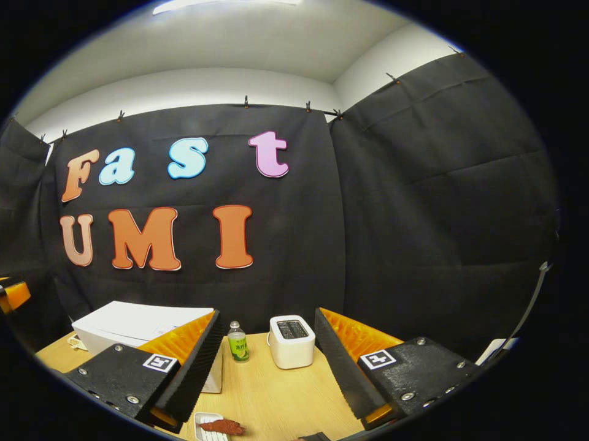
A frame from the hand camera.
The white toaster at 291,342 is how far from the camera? 17.8 inches.
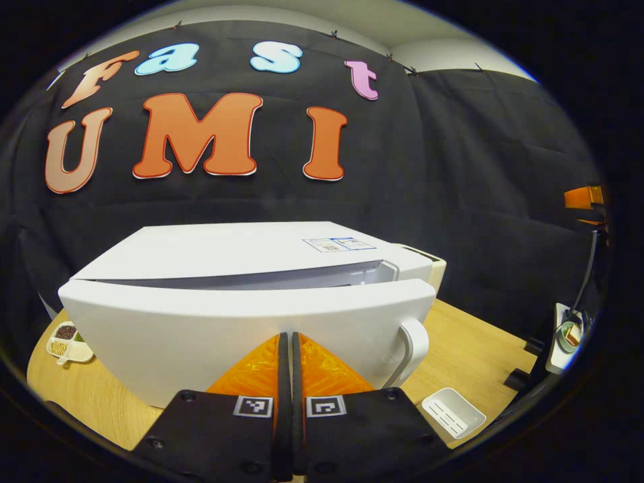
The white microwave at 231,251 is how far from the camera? 8.5 inches.
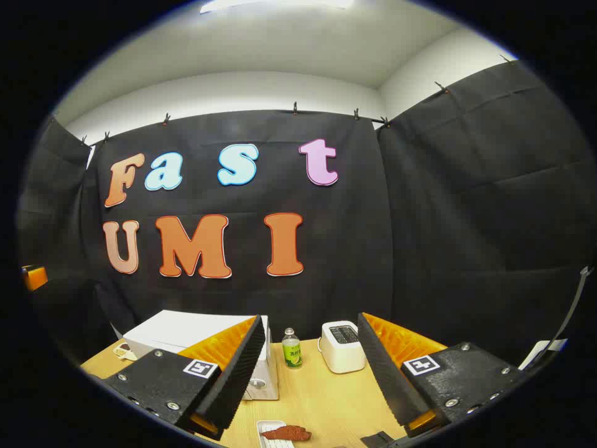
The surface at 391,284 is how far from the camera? 36.5 inches.
